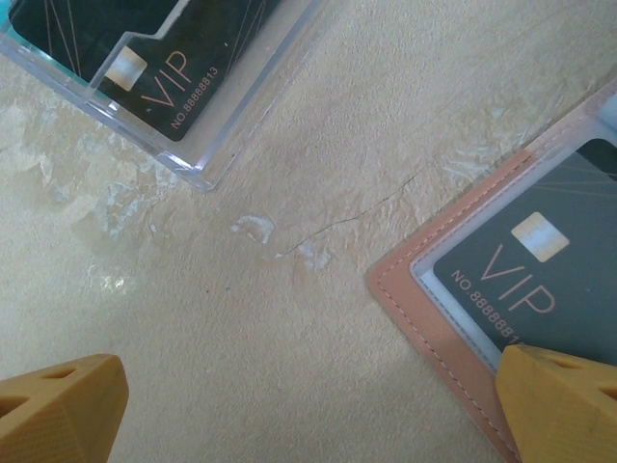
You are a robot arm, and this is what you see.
The gripper backs away from the card holder @ (444, 340) by moving to the left.
Increasing the gripper's distance from the dark credit card @ (532, 275) requires a lateral move to the left.
The vertical direction in the image that takes the gripper toward the dark credit card @ (532, 275) is up.
